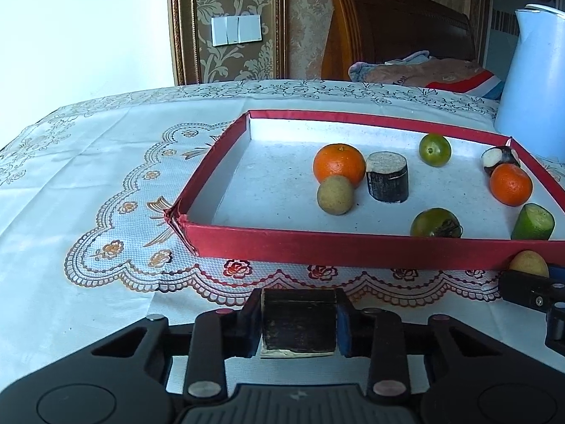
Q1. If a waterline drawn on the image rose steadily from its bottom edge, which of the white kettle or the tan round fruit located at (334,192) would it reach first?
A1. the tan round fruit

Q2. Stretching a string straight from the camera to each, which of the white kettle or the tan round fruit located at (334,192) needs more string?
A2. the white kettle

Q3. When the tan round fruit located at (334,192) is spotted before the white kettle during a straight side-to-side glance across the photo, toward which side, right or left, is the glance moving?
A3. right

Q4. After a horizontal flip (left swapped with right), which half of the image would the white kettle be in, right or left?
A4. left

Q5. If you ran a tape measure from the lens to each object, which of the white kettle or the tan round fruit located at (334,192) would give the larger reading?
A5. the white kettle

